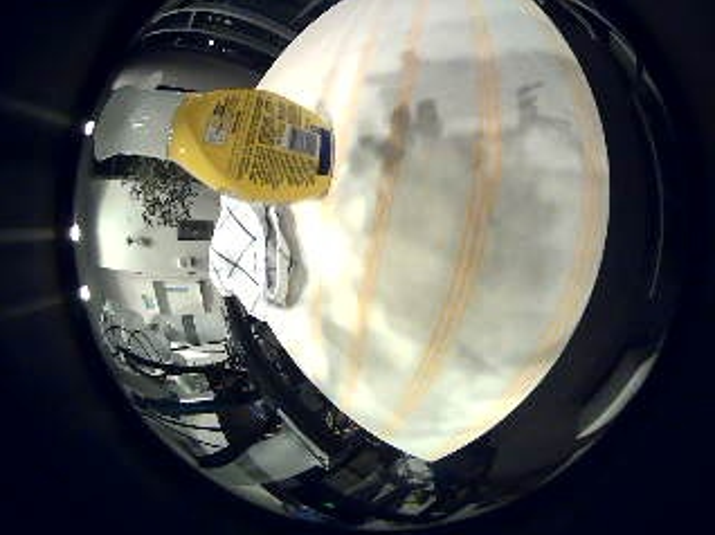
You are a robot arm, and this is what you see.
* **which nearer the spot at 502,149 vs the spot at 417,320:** The spot at 502,149.
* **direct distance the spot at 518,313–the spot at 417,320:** 0.064 m.
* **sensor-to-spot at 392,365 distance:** 0.134 m.
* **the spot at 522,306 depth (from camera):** 0.066 m.
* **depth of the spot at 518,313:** 0.068 m.
